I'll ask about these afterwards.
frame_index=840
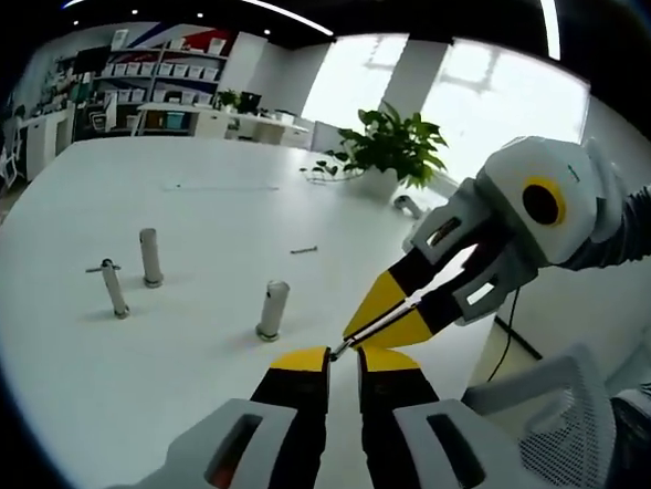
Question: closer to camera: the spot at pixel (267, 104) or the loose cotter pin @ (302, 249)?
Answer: the loose cotter pin @ (302, 249)

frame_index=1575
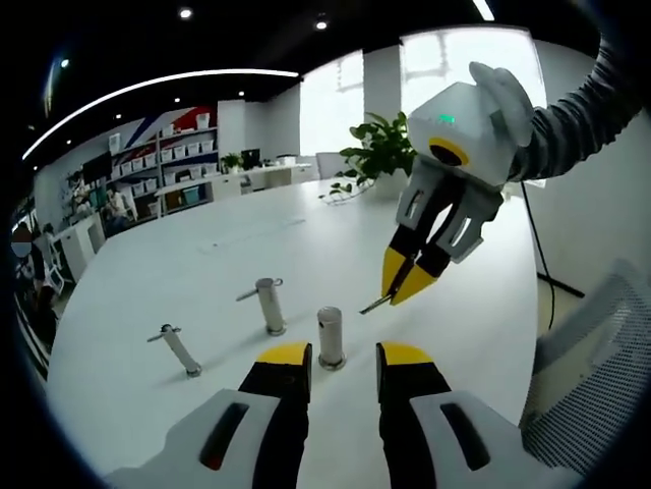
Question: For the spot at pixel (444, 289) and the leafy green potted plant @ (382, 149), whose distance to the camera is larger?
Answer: the leafy green potted plant @ (382, 149)

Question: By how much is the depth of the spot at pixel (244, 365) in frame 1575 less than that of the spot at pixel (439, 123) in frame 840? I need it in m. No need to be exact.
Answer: 2.0 meters

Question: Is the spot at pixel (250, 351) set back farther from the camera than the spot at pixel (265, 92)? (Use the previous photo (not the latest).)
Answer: no

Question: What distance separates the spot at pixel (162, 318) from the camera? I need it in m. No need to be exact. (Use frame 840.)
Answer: roughly 0.2 meters

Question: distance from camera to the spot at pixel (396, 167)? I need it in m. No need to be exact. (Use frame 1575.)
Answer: roughly 0.7 meters

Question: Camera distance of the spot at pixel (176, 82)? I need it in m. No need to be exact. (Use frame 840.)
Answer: roughly 3.2 meters

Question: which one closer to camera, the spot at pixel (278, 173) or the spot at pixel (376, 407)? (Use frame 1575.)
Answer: the spot at pixel (376, 407)

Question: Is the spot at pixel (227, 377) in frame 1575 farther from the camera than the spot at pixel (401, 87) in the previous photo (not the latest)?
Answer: no

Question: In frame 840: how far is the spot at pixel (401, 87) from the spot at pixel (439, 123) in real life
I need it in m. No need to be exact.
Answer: roughly 0.7 meters

